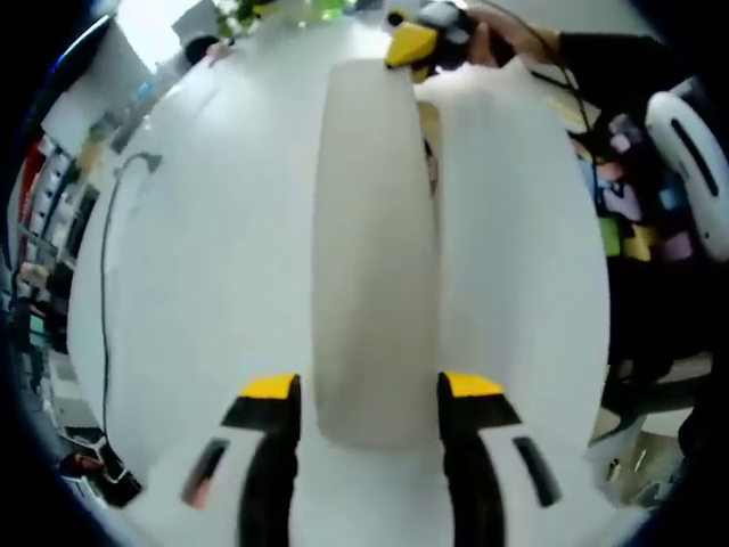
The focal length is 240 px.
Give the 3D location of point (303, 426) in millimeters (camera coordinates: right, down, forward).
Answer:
(-44, 100, 125)

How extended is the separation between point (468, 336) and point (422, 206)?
0.08m

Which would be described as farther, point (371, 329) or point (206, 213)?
point (206, 213)

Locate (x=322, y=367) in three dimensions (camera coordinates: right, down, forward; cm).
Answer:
(-2.1, 4.2, 9.7)

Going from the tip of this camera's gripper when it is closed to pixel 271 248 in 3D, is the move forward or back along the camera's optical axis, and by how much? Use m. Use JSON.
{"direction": "forward", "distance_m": 0.039}

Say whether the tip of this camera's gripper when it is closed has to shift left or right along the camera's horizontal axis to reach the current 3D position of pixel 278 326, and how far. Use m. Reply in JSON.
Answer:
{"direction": "left", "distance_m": 0.059}

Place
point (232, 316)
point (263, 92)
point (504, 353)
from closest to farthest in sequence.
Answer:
point (504, 353)
point (232, 316)
point (263, 92)

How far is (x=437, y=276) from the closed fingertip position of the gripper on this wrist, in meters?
0.07

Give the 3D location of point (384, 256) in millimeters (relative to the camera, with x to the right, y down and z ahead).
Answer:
(5, -6, 98)

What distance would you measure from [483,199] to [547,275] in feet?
0.23

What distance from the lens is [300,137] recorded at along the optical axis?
0.643 feet

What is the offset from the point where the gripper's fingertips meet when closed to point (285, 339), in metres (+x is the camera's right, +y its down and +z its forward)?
(-0.054, -0.007, 0.019)

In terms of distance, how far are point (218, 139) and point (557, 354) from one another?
0.41m

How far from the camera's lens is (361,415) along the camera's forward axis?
0.09m

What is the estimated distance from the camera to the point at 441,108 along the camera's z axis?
0.19m

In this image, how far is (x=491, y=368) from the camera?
0.12m

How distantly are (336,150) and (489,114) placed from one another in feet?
0.59

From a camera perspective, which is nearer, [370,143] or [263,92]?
[370,143]

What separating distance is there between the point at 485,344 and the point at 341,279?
0.311 feet

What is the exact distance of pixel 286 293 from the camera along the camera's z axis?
15.2cm

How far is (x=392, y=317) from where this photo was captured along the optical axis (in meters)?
0.09

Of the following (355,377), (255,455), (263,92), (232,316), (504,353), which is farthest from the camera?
(263,92)

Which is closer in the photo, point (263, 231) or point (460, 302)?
point (460, 302)

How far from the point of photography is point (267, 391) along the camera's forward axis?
0.08 meters

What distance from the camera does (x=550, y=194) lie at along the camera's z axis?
0.484ft

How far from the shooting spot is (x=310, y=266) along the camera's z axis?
15.5 centimetres

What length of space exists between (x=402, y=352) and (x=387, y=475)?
9.8 centimetres
